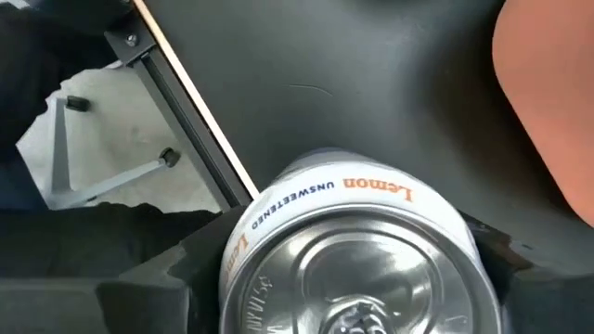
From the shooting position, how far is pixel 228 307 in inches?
2.66

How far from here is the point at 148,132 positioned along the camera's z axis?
108.7 centimetres

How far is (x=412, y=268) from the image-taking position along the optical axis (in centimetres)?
6.6

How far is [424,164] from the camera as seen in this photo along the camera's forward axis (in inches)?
6.77

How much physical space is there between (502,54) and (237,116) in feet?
0.49

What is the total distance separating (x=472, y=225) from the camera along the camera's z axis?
82mm

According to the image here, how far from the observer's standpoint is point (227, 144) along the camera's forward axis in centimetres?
18.3

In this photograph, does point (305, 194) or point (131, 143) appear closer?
point (305, 194)

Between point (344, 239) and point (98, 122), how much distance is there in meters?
1.30

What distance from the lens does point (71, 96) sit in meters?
1.11

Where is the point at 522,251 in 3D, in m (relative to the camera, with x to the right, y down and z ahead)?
(0.053, 0.020, 0.071)

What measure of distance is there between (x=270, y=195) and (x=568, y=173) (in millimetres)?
174

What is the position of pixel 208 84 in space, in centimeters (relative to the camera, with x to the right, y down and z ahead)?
(-5.5, -5.0, 17.9)

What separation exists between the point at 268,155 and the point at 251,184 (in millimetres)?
21

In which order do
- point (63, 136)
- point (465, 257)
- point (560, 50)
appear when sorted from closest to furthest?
point (465, 257) → point (560, 50) → point (63, 136)

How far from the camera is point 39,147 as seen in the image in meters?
1.03

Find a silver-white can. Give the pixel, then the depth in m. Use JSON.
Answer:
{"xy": [354, 255], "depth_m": 0.066}

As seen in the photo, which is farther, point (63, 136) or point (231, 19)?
point (63, 136)
